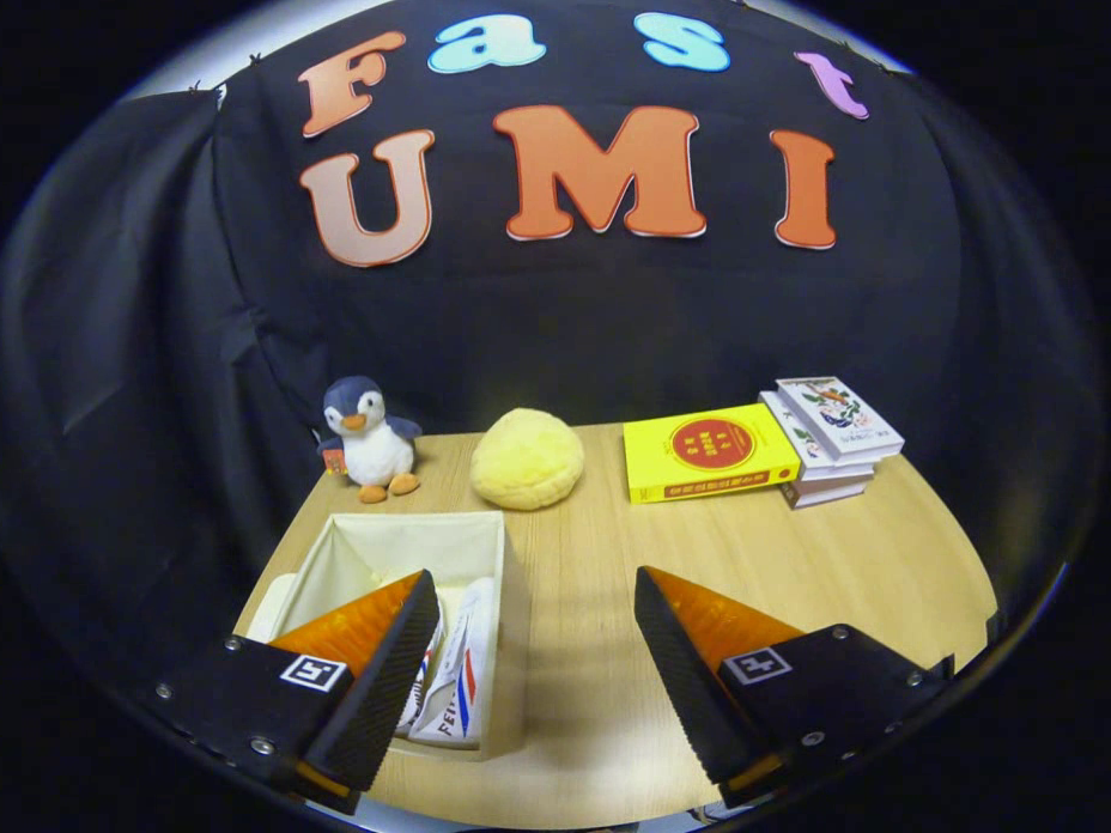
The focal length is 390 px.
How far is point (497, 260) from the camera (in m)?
0.672
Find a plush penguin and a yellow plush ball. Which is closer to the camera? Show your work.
Plush penguin: pixel (378, 436), depth ≈ 58.8 cm
Yellow plush ball: pixel (527, 457), depth ≈ 52.7 cm
Compare the depths: 52.7 < 58.8
Closer: yellow plush ball
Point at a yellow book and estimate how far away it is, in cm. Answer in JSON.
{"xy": [708, 451], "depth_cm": 55.6}
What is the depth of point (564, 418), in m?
0.836
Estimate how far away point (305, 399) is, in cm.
88.3
